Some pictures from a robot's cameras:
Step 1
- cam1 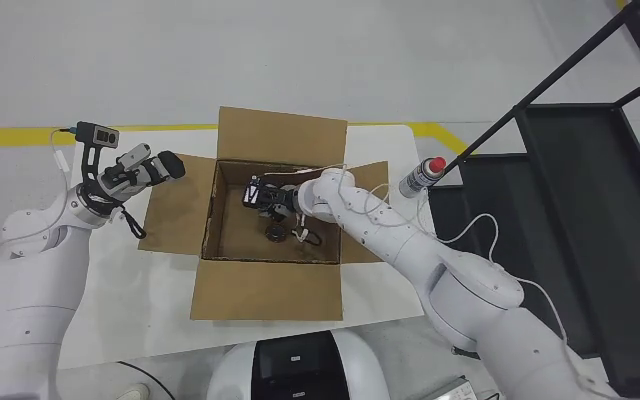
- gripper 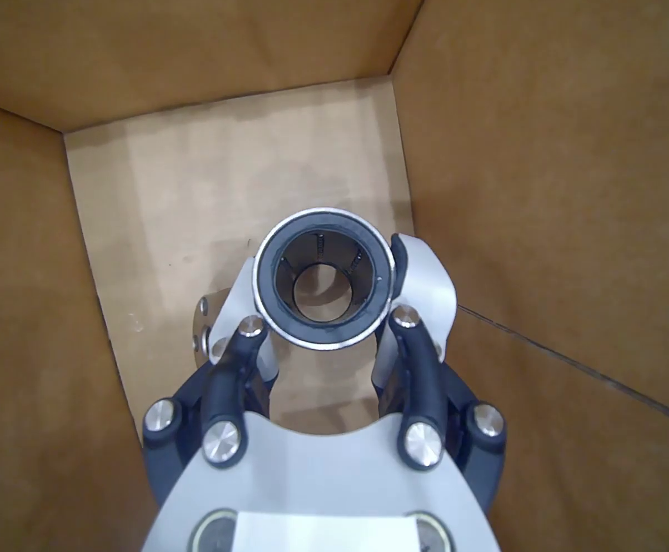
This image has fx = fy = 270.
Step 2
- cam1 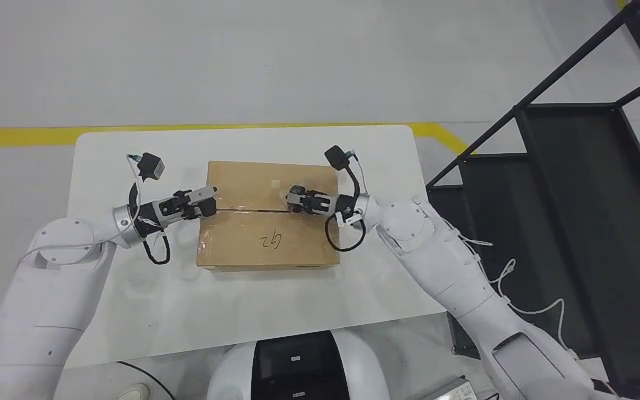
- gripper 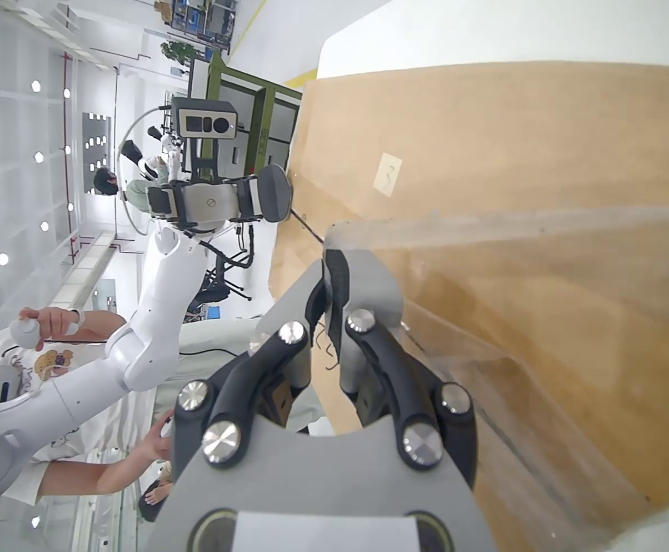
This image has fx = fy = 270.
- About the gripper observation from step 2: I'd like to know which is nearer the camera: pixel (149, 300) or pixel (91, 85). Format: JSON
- {"result": "pixel (149, 300)"}
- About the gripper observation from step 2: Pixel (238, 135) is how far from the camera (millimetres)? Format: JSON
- {"result_mm": 1609}
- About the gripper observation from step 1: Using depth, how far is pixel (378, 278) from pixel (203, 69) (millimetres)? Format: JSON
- {"result_mm": 138}
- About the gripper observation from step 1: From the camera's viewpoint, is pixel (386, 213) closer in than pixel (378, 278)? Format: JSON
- {"result": false}
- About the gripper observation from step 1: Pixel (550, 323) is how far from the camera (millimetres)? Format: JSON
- {"result_mm": 79}
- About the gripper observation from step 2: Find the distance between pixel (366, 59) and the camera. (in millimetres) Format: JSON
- {"result_mm": 401}
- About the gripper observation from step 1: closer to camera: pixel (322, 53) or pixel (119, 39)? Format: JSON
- {"result": "pixel (119, 39)"}
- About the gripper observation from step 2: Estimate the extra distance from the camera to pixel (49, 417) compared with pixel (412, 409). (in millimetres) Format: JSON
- {"result_mm": 313}
